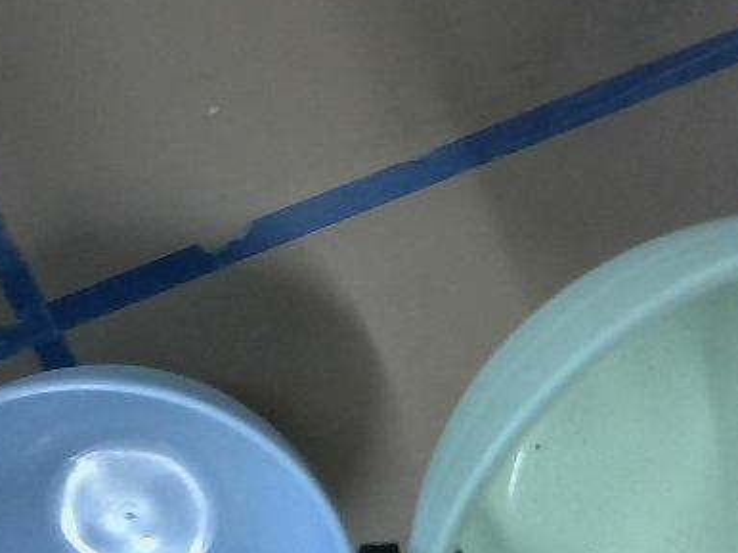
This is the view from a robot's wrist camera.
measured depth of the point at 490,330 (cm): 28
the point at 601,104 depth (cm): 27
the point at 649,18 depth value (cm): 26
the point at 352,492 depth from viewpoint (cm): 29
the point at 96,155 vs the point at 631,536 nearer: point at 631,536
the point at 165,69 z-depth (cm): 25
